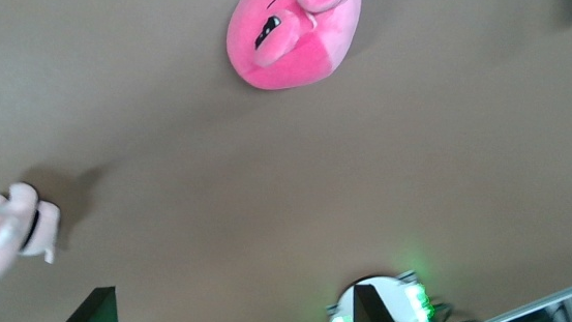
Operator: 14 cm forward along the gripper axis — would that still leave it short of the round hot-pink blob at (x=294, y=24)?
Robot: yes
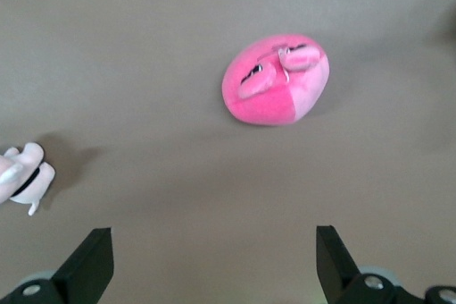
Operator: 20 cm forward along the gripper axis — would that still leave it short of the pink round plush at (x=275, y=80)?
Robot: yes
